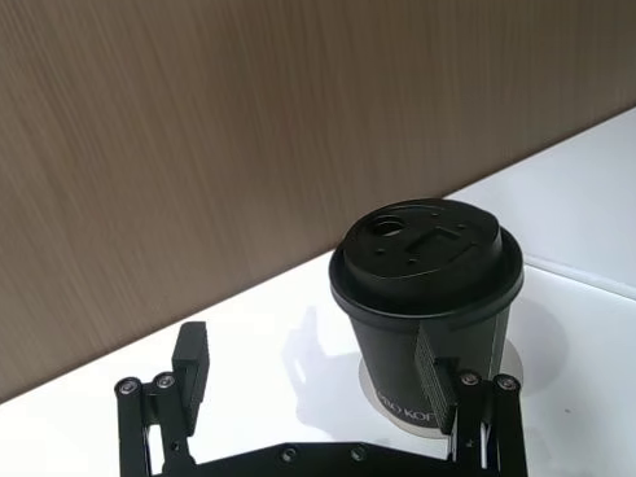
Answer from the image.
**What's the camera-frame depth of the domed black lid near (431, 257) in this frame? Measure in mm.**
210 mm

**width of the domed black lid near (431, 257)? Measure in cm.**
8.0 cm

